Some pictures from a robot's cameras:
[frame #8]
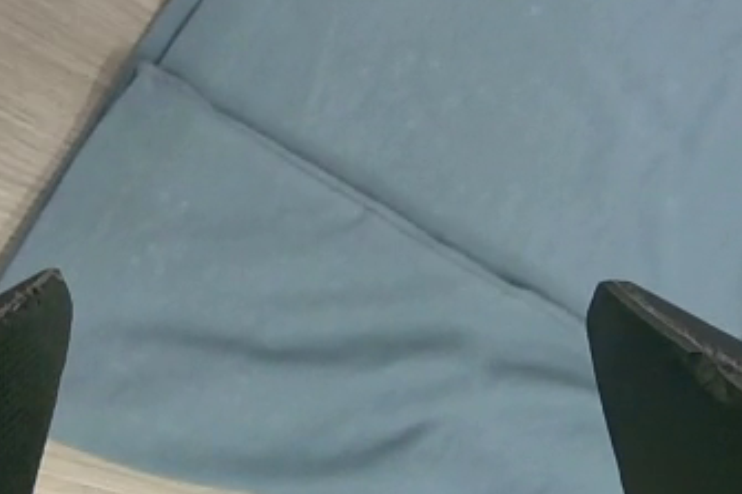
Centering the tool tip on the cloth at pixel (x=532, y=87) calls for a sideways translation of 0.08 m right.
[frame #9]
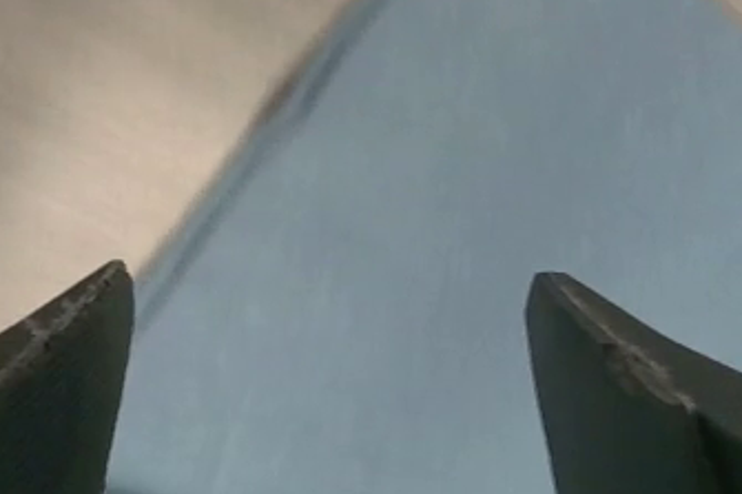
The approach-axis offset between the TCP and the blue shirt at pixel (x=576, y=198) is 0.10 m.
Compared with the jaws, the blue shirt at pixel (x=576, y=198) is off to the right.
